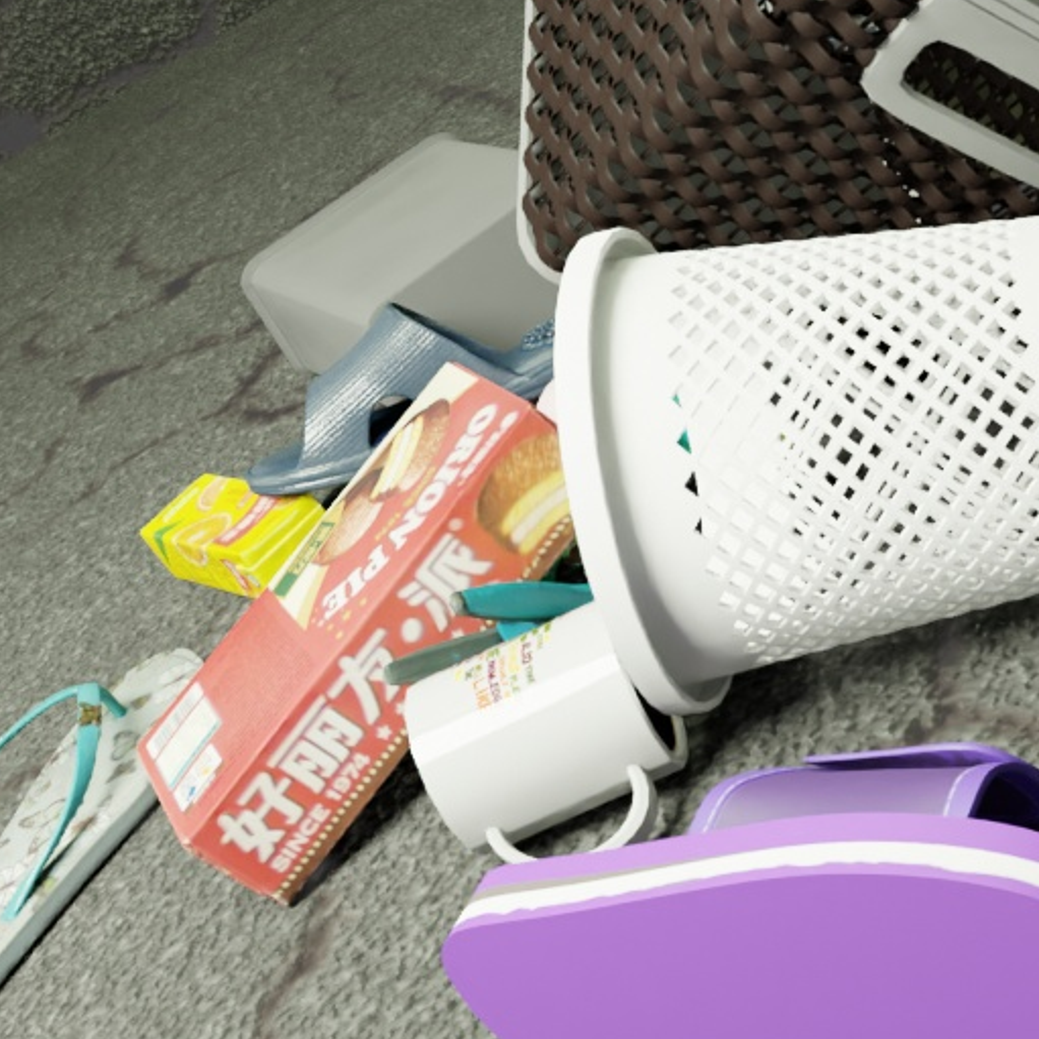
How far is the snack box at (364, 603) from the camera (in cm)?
83.7
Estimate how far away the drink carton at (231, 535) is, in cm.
109.4
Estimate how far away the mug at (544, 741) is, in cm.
73.9
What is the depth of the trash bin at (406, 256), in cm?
124.1
